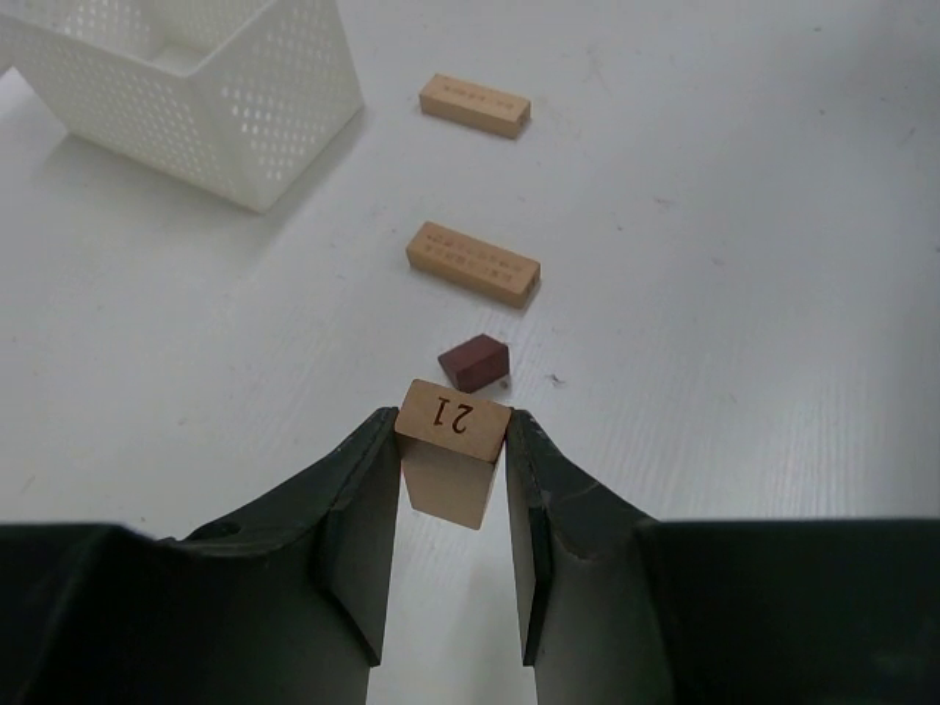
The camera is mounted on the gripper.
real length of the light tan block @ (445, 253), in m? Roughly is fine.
0.08 meters

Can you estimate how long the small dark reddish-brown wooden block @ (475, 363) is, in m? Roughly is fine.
0.03 meters

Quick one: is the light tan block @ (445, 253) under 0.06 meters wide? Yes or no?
Yes

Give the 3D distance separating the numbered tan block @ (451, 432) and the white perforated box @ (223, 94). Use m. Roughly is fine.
0.27 meters

